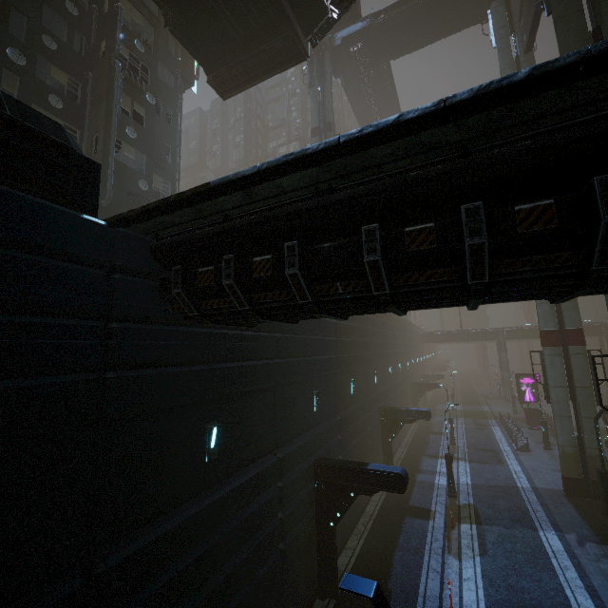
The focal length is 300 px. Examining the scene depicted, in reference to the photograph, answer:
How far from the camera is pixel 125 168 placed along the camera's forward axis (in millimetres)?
17031

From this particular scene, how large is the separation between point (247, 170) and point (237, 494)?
8.06 metres

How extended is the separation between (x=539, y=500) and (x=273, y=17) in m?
30.9

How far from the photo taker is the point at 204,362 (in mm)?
7906

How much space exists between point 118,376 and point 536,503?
77.7 feet

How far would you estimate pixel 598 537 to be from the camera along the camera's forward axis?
1471cm

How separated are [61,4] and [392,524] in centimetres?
3305

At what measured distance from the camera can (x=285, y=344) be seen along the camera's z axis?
1134 centimetres

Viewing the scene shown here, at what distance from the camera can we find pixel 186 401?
277 inches

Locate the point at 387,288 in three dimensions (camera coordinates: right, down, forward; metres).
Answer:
(1.29, -0.24, 4.70)

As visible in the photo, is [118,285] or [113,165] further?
[113,165]

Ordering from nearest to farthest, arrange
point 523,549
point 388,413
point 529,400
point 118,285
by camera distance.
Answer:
1. point 118,285
2. point 523,549
3. point 388,413
4. point 529,400

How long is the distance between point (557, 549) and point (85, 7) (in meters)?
37.5

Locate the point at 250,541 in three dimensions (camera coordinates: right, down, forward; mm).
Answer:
(-1545, 6822, 8750)

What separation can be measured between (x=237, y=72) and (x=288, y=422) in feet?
63.4

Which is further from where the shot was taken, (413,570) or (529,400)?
(529,400)

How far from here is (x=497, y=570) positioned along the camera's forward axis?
12.8 metres

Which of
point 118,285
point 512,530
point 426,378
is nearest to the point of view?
point 118,285

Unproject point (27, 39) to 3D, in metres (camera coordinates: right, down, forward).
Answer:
(-12.18, -11.64, 13.38)

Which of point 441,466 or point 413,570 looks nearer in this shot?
point 413,570

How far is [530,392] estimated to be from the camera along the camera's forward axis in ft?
111

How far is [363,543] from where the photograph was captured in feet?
48.7

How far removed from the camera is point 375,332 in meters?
24.7
